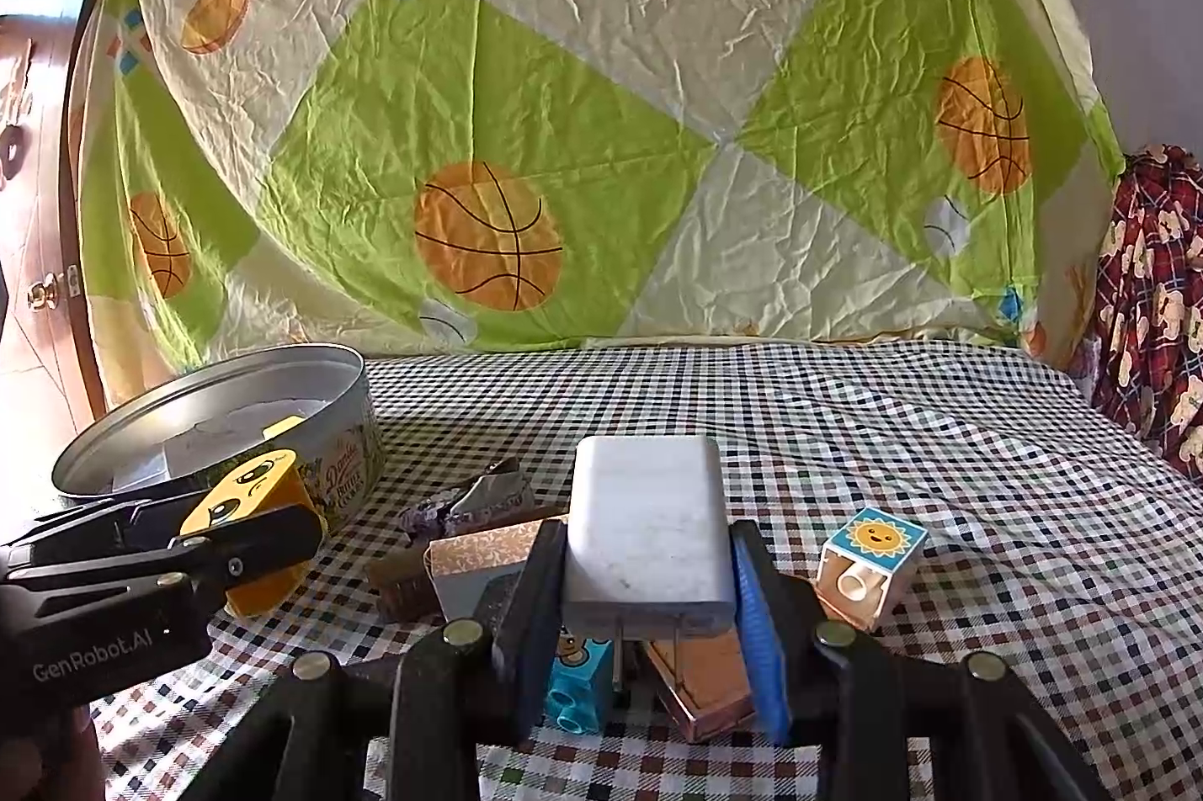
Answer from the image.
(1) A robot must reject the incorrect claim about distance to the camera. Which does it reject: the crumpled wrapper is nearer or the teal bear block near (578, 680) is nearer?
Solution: the crumpled wrapper is nearer
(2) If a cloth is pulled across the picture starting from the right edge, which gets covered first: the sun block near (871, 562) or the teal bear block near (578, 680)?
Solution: the sun block
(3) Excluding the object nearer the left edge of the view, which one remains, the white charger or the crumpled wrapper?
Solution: the white charger
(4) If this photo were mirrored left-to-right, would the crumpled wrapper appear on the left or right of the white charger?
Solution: right
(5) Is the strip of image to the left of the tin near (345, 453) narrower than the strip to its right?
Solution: yes
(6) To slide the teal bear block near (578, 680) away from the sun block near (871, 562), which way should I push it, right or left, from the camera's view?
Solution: left
